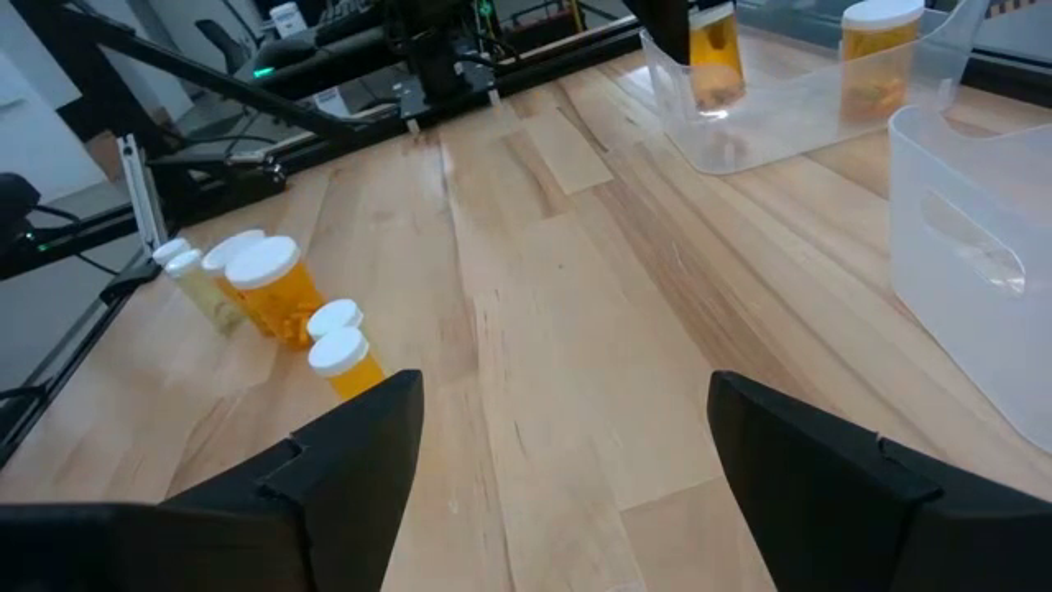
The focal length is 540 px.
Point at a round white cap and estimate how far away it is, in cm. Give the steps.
Pixel: (341, 347)
Edge pixels: (314, 371), (360, 334)
Span in pixels = sqrt((360 - 314)**2 + (371 - 334)**2) = 59 px
Actual span ~ 2.5 cm
Distance from the camera = focal length * actual span / span in pixels = 540 * 2.5 / 59 = 22.9 cm
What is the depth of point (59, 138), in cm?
337.0
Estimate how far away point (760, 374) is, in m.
0.240
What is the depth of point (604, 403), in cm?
25.2
